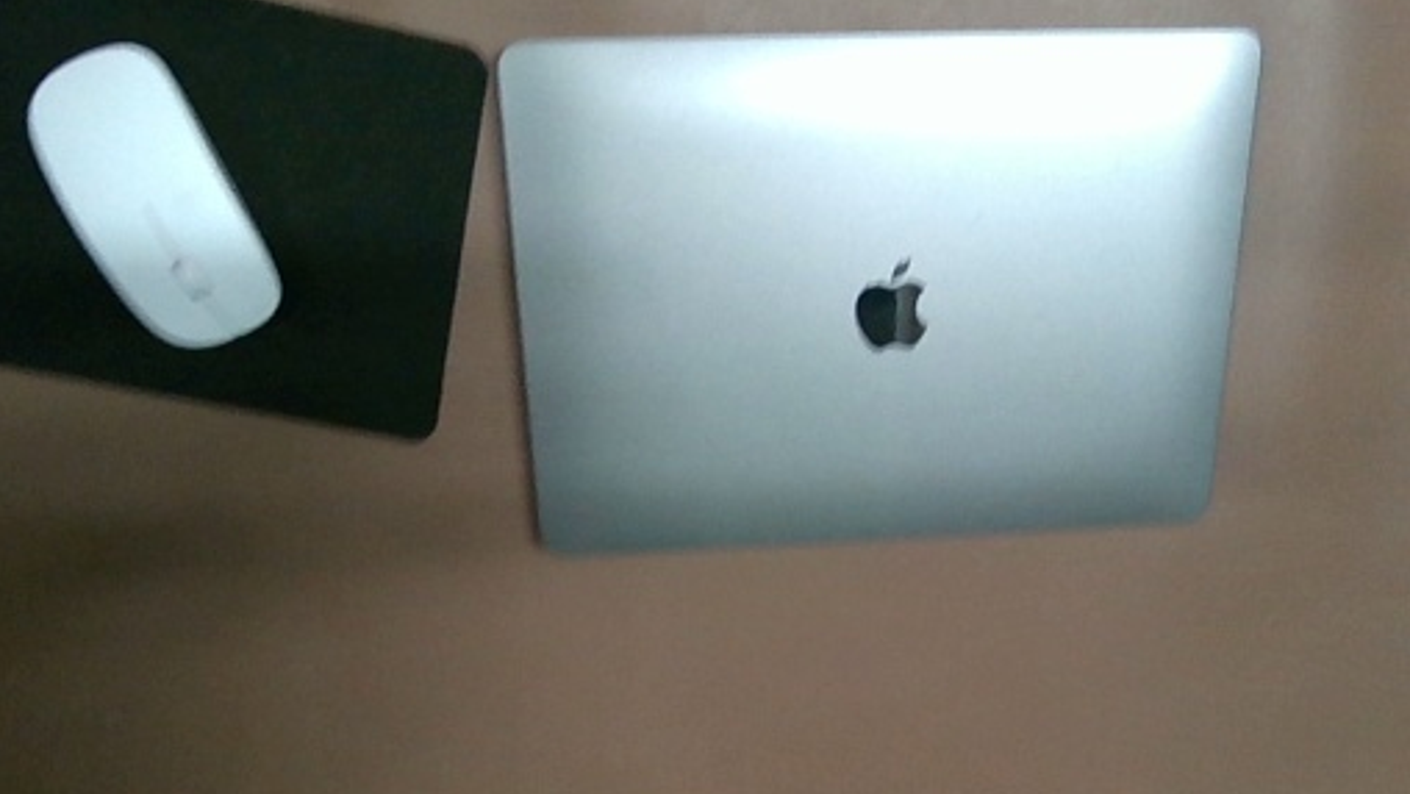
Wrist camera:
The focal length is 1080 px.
I'm curious how wide the laptop near (859, 287) is. Answer in cm. Round it. 21 cm
How long is it, the laptop near (859, 287)? Answer in cm. Round it. 30 cm
